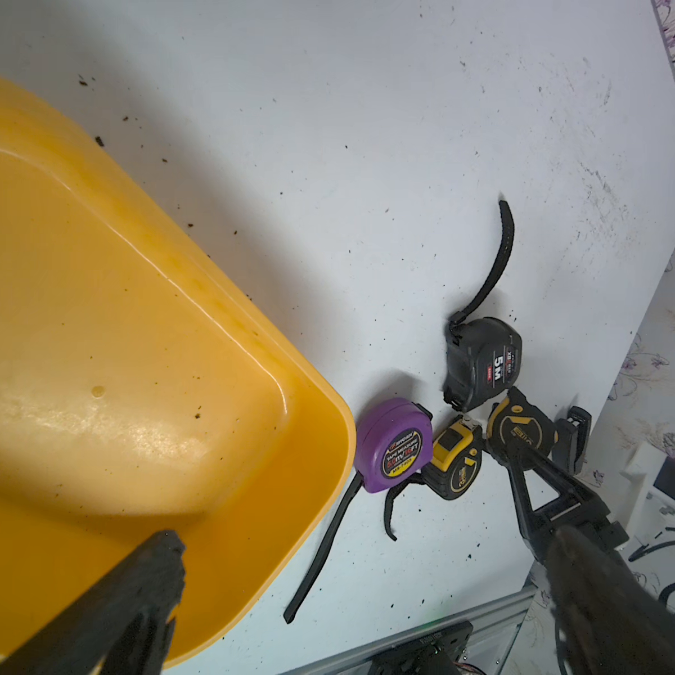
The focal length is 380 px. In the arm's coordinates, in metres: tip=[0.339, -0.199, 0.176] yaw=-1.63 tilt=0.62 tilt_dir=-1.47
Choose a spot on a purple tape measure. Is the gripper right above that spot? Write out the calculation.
Purple tape measure: pixel (392, 453)
Where the gripper would land: (203, 337)
Gap right in the image ≈ 0.120 m
Gap up in the image ≈ -0.113 m
Image right, in the arm's axes = (cos(yaw), sin(yaw)) = (cos(-1.63), sin(-1.63)) = (-0.059, -0.998)
Image up, in the arm's axes = (-sin(yaw), cos(yaw)) = (0.998, -0.059)
Move = gap right × image right + gap up × image up = 0.120 × (-0.059, -0.998) + (-0.113) × (0.998, -0.059) = (-0.120, -0.113) m
New position = tip + move = (0.339, -0.199) + (-0.120, -0.113) = (0.219, -0.312) m
Length of the move = √((-0.120)² + (-0.113)²) = 0.165 m
Lined up (within 0.02 m)? 0.165 ≥ 0.02, so no
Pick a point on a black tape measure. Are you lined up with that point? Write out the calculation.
Black tape measure: pixel (482, 343)
Where the gripper would land: (203, 337)
Gap right in the image ≈ 0.210 m
Gap up in the image ≈ -0.044 m
Image right, in the arm's axes = (cos(yaw), sin(yaw)) = (cos(-1.63), sin(-1.63)) = (-0.059, -0.998)
Image up, in the arm's axes = (-sin(yaw), cos(yaw)) = (0.998, -0.059)
Move = gap right × image right + gap up × image up = 0.210 × (-0.059, -0.998) + (-0.044) × (0.998, -0.059) = (-0.056, -0.207) m
New position = tip + move = (0.339, -0.199) + (-0.056, -0.207) = (0.283, -0.406) m
Length of the move = √((-0.056)² + (-0.207)²) = 0.214 m
Lined up (within 0.02 m)? 0.214 ≥ 0.02, so no
